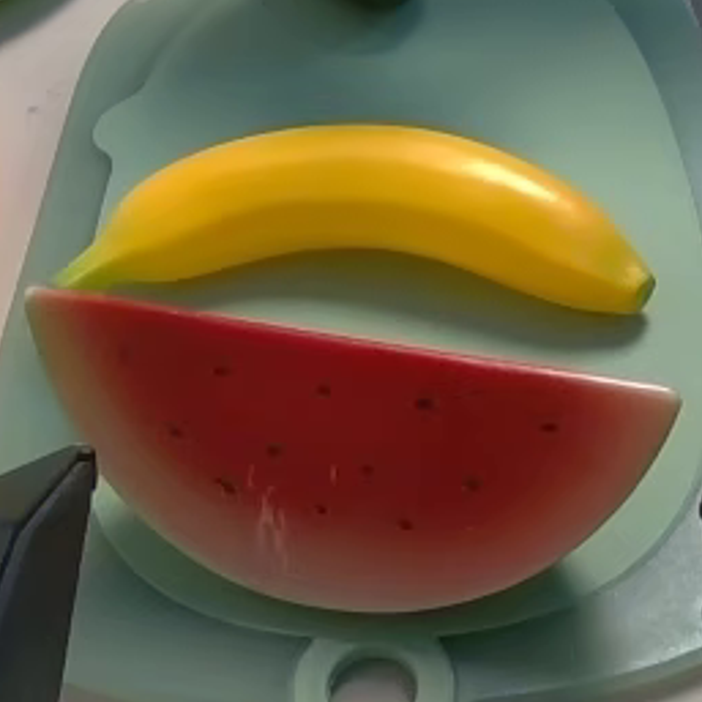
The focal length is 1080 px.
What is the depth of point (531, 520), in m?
0.210
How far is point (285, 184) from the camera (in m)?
0.307
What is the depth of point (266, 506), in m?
0.225
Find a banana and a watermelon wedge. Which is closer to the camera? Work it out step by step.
Banana: pixel (427, 195), depth ≈ 29.8 cm
Watermelon wedge: pixel (337, 471), depth ≈ 21.6 cm
Compare the depths: 21.6 < 29.8
Closer to the camera: watermelon wedge
